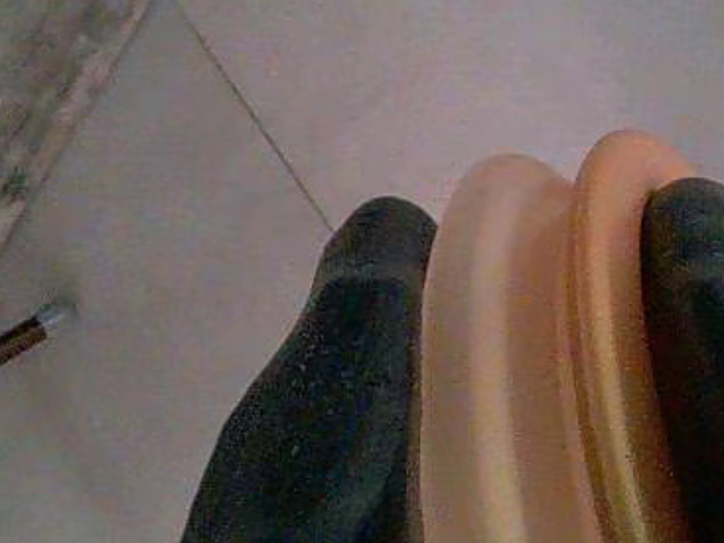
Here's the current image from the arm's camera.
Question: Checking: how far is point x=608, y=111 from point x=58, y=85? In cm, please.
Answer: 48.5 centimeters.

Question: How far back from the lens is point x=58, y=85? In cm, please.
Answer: 74.8 centimeters.

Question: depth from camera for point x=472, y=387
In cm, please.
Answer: 7.4 centimeters.

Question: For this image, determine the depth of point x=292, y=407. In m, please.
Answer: 0.065 meters.

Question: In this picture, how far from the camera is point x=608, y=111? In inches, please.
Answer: 24.4 inches.

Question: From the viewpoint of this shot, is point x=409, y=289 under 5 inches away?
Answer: Yep.

